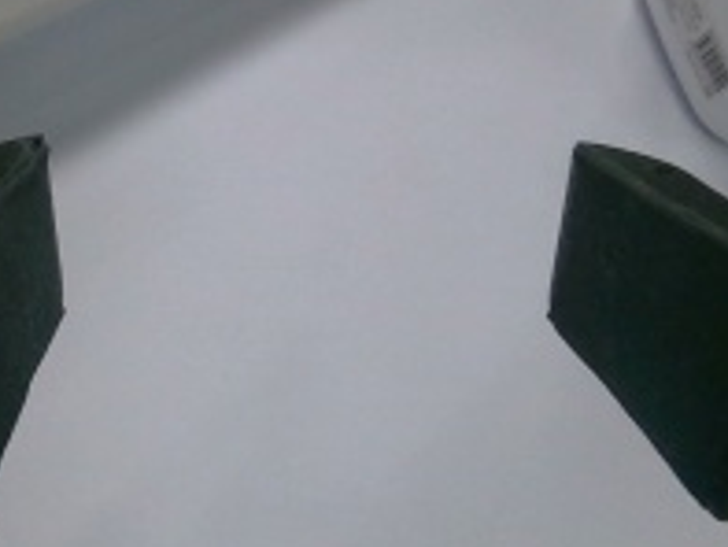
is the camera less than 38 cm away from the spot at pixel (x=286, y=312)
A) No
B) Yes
B
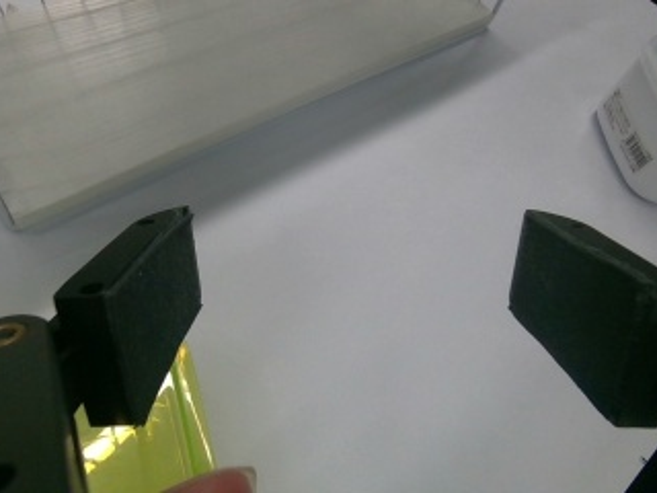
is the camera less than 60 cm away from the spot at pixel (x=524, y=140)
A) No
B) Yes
B
